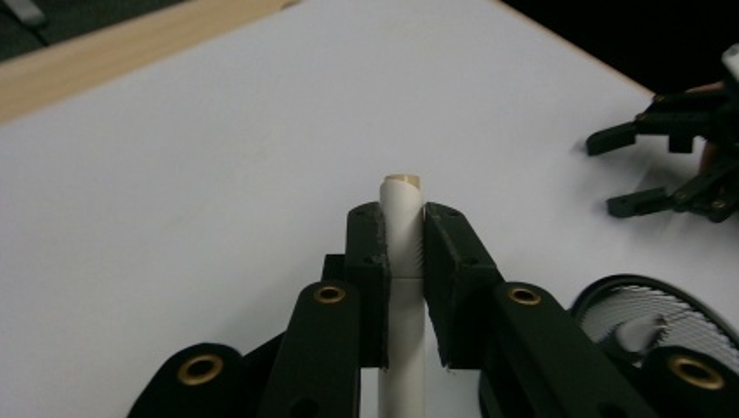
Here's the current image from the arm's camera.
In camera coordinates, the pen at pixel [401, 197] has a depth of 11 centimeters.
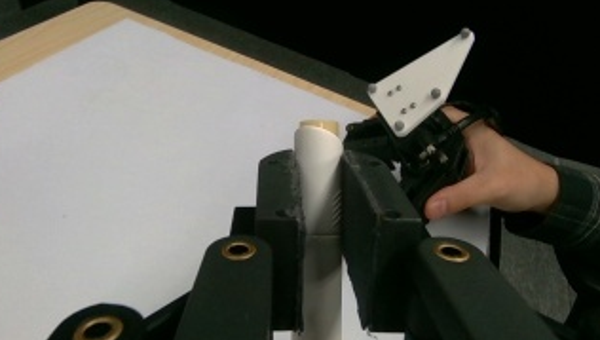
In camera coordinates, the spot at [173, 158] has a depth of 38 centimeters.
